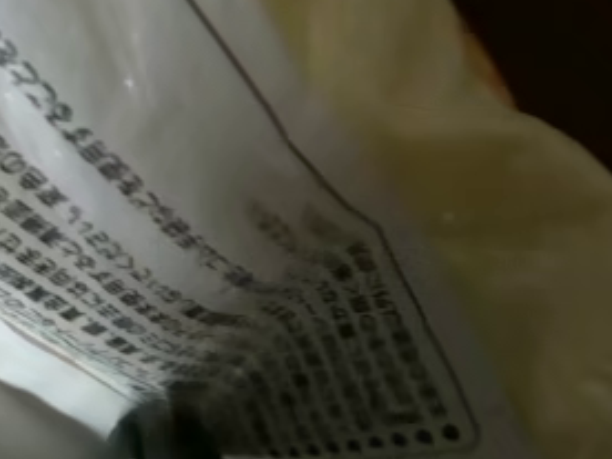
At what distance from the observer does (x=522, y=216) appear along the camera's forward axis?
0.08m

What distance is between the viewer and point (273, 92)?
0.07 metres

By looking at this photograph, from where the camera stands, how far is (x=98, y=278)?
0.07m

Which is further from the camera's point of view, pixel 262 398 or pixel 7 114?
pixel 262 398

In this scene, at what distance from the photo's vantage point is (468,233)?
0.253 ft

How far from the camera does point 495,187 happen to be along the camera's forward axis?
75 mm

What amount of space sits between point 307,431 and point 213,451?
1.4cm

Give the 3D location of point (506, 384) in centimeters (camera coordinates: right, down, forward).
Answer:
(2.0, 1.6, 8.2)

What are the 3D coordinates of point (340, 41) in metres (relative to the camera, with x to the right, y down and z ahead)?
(0.003, -0.017, 0.067)

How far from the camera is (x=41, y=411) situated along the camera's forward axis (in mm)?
92

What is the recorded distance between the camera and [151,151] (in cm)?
6.6

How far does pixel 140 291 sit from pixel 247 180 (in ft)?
0.06

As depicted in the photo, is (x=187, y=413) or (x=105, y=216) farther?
(x=187, y=413)

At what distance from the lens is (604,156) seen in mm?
77

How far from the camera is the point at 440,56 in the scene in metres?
0.07

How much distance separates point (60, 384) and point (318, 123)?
0.161 ft

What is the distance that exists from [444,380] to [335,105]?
0.03 m

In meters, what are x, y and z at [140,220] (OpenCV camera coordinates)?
(-0.016, -0.001, 0.070)

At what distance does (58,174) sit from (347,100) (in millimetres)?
28
